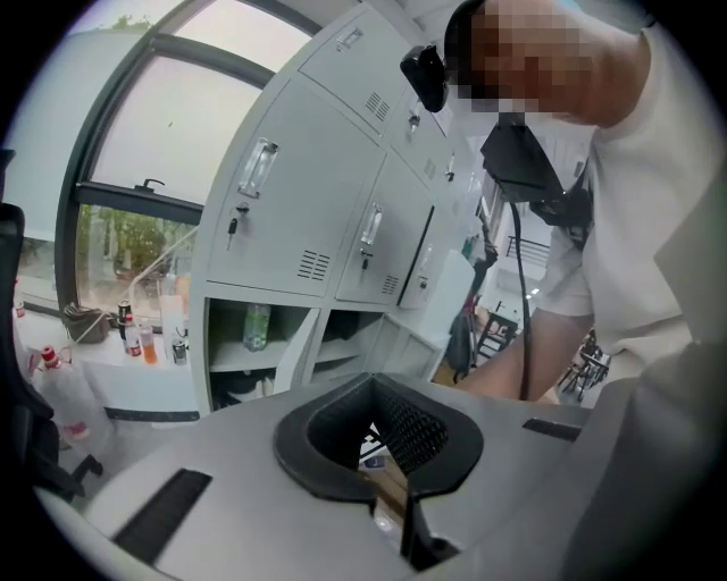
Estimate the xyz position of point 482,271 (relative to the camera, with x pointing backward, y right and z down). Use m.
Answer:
(-1.615, 1.199, -0.163)

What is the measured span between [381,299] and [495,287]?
6.417 m

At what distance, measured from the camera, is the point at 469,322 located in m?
1.113

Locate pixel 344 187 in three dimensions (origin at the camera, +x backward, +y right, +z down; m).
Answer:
(-0.365, -0.055, -0.232)

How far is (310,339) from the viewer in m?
0.433

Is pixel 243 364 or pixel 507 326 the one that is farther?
pixel 507 326

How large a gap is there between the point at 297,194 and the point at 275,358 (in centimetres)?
47.0

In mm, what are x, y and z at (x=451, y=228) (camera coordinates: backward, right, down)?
(-783, 414, -293)

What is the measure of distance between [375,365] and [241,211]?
0.636 metres

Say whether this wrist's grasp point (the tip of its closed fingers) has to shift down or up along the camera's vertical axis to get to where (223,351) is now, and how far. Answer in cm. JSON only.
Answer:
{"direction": "down", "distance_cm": 13.1}

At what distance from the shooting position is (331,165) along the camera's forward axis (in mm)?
323

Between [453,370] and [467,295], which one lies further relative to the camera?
[467,295]

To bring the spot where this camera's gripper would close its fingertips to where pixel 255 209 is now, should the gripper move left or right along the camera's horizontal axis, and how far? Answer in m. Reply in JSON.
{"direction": "left", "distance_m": 0.214}

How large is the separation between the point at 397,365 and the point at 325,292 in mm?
351

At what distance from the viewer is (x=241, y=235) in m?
0.261

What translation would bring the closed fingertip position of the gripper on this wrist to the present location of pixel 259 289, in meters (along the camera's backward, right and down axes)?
(-0.205, -0.230, -0.048)

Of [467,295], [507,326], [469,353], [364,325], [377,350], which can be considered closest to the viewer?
[377,350]

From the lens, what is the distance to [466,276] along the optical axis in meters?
1.027

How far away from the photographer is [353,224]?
417mm

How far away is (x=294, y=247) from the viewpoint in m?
0.339

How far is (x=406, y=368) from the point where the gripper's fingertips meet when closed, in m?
0.473

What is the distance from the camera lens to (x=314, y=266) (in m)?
0.384

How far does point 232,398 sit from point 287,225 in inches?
24.12

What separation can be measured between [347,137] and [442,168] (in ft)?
1.507

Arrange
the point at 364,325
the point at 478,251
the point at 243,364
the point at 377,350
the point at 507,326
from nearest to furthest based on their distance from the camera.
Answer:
the point at 243,364
the point at 377,350
the point at 364,325
the point at 478,251
the point at 507,326

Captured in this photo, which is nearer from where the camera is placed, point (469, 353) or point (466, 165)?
point (466, 165)

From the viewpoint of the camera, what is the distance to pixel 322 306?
1.423 feet
